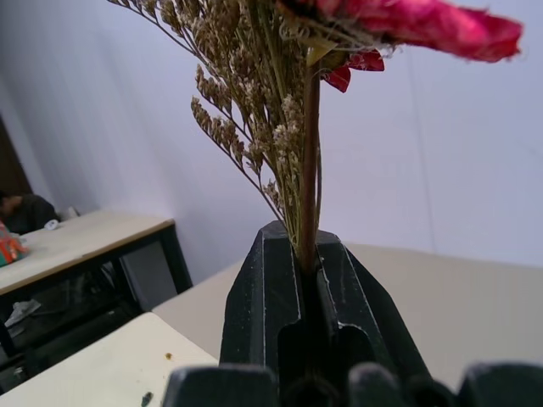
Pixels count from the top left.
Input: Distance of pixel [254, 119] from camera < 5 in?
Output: yes
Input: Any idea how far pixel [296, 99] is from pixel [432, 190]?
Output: approx. 22.3 in
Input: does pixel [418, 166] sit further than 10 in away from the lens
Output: yes
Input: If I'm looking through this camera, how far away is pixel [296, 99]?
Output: approx. 2.9 in
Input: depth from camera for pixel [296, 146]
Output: approx. 2.9 in
